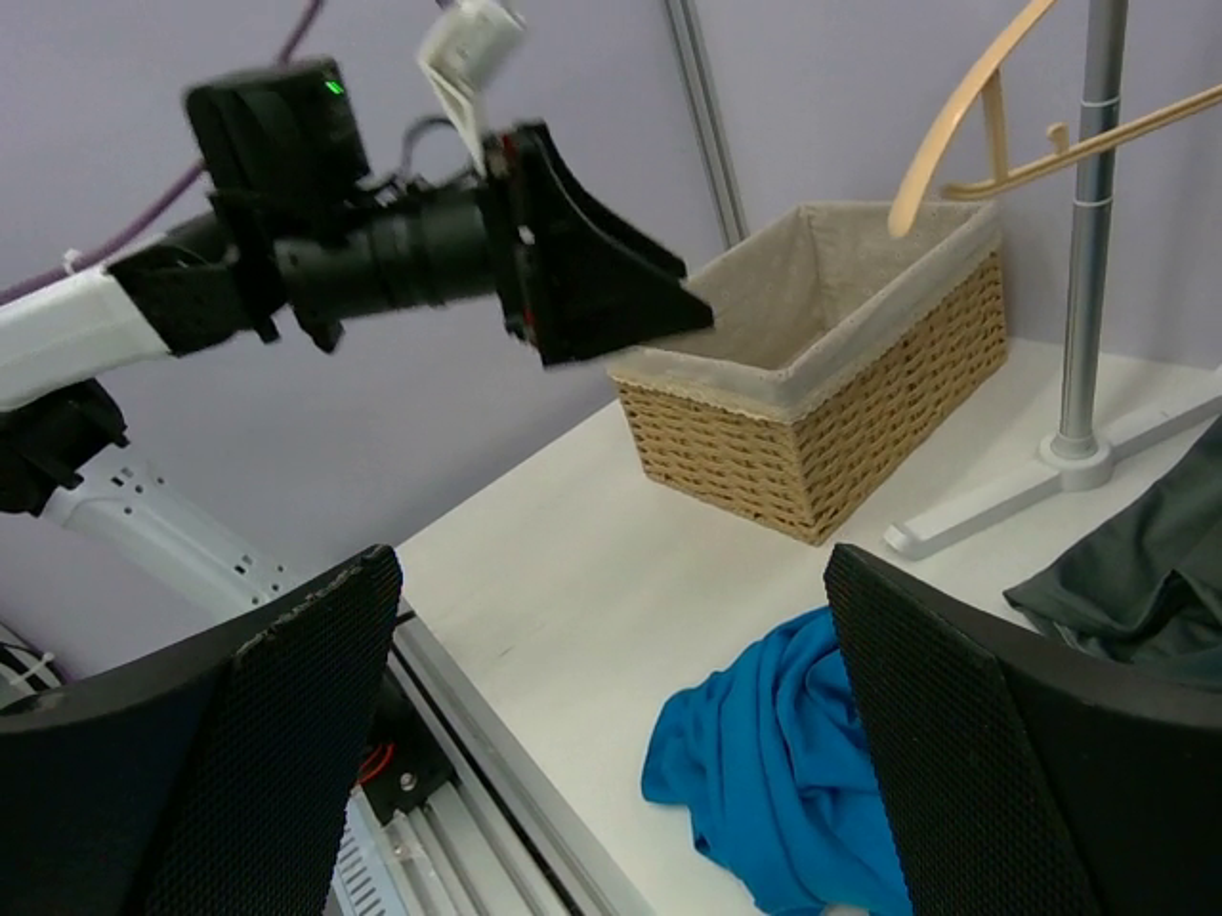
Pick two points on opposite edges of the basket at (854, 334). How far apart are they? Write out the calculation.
Real span ~ 30.0 cm
Opposite edges: (731, 250), (920, 439)
Span in the image = sqrt((920 - 731)**2 + (439 - 250)**2) = 267 px
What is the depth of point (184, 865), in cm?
7.7
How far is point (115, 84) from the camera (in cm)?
66.8
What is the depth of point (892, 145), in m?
0.830
